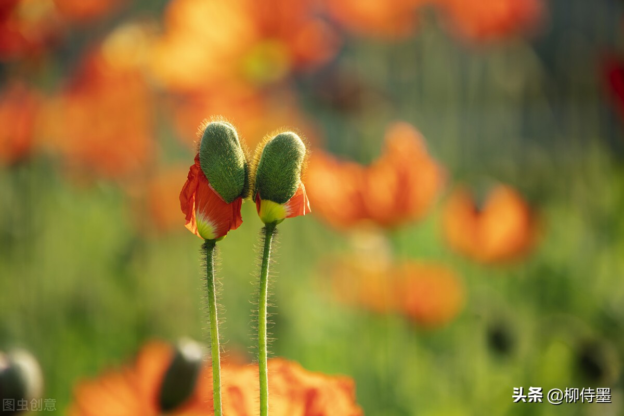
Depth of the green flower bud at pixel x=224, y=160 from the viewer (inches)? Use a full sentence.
The camera is separated from the green flower bud at pixel x=224, y=160 by 12.1in.
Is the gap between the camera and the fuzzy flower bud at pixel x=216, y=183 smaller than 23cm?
No.
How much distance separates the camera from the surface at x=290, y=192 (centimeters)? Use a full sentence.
The distance from the camera to the surface at x=290, y=192 is 31.1cm.
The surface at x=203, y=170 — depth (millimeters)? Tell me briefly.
The camera is separated from the surface at x=203, y=170 by 308mm.
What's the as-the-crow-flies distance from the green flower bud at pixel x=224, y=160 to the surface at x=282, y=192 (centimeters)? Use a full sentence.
The direct distance between the green flower bud at pixel x=224, y=160 and the surface at x=282, y=192 works out to 1.8cm.
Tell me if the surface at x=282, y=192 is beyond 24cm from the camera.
Yes.
